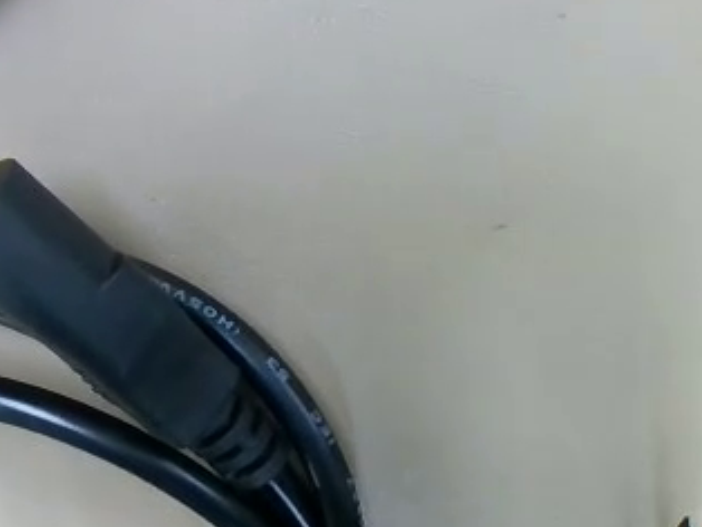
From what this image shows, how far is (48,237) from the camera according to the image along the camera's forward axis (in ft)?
0.32

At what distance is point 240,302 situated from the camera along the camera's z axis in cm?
12.9

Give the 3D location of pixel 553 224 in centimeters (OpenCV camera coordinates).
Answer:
(3.2, -0.7, 12.5)

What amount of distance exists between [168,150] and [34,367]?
0.145 ft

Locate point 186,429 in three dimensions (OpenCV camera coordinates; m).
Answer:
(-0.023, 0.023, 0.111)

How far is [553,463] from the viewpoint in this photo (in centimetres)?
13.6

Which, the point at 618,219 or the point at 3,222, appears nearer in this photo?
the point at 3,222

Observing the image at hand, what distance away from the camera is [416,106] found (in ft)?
0.40

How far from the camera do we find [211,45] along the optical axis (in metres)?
0.12

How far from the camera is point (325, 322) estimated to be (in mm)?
130

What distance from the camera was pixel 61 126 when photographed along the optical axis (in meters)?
0.12

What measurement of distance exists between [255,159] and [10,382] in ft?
0.17

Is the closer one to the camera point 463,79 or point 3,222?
point 3,222

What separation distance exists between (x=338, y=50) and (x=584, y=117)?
39 mm

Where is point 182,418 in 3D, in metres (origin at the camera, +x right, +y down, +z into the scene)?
(-0.024, 0.021, 0.109)

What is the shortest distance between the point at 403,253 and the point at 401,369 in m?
0.02

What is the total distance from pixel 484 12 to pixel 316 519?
0.08 m

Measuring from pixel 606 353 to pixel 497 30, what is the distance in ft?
0.18

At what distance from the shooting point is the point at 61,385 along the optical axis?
13.3 centimetres

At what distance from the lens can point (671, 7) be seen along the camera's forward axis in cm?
11.5
